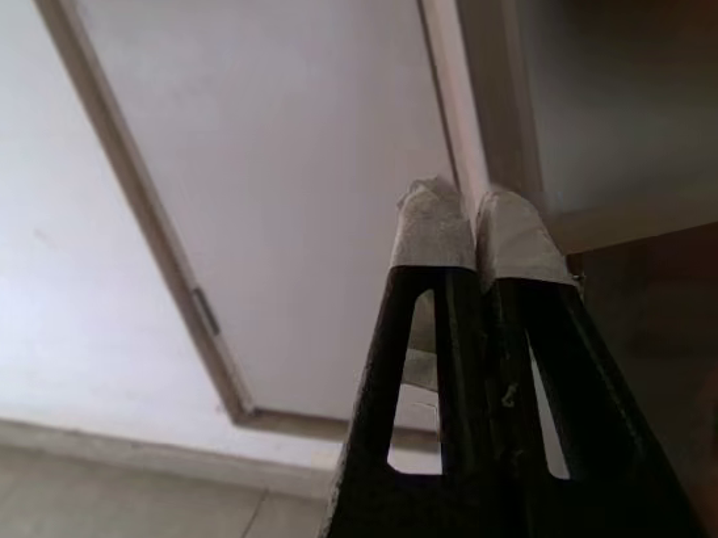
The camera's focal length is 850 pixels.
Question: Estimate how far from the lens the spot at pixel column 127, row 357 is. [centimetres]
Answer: Approximately 165 cm

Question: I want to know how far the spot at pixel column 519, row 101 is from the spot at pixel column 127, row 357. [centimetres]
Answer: Approximately 129 cm

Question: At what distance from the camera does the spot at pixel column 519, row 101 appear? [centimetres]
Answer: Approximately 50 cm

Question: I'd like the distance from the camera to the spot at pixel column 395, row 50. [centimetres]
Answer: Approximately 104 cm

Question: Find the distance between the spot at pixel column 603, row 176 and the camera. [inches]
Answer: Approximately 21 in

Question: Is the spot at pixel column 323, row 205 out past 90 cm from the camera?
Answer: Yes

